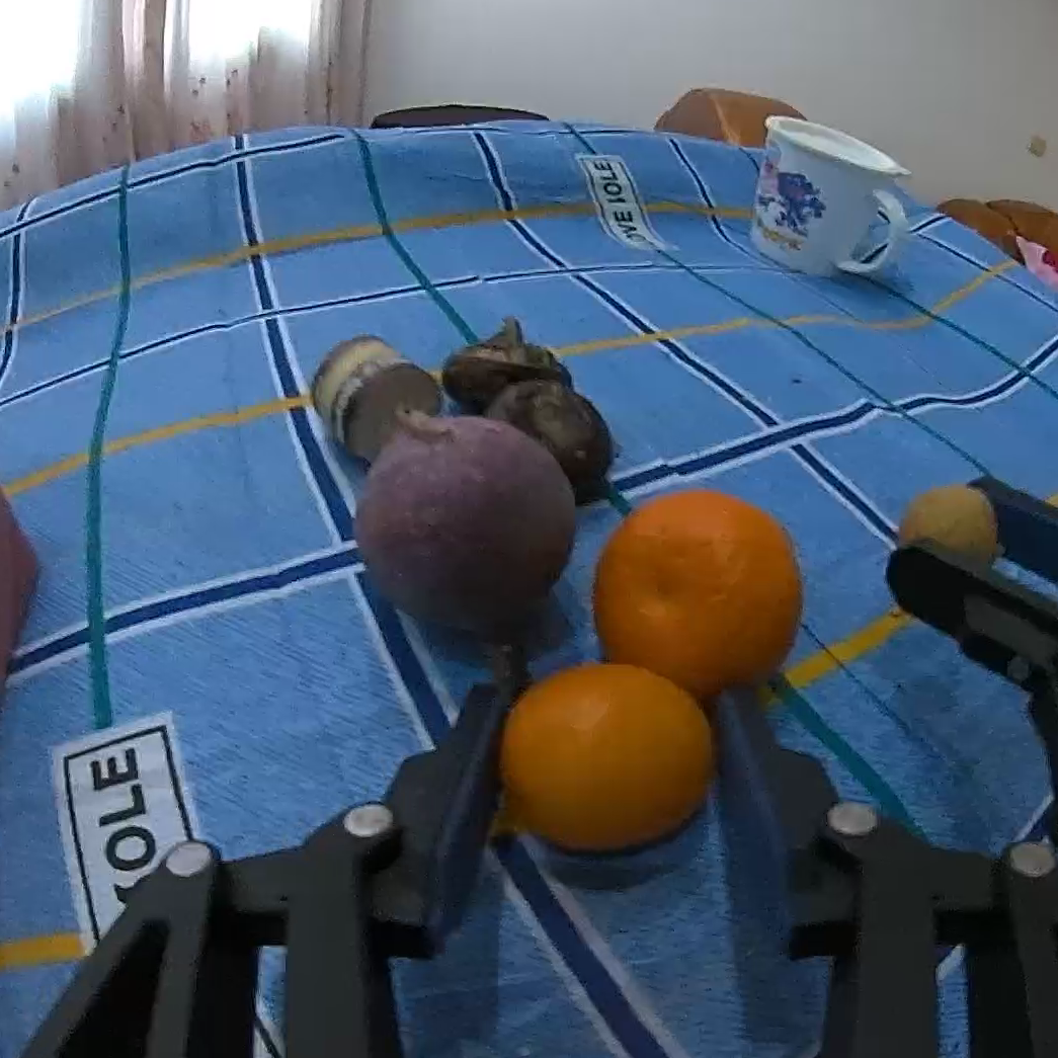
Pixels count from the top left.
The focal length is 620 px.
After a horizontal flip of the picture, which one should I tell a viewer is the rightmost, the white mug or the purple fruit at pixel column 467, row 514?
the purple fruit

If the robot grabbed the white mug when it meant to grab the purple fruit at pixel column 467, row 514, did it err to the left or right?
right

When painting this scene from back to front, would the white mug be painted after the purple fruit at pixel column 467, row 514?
no

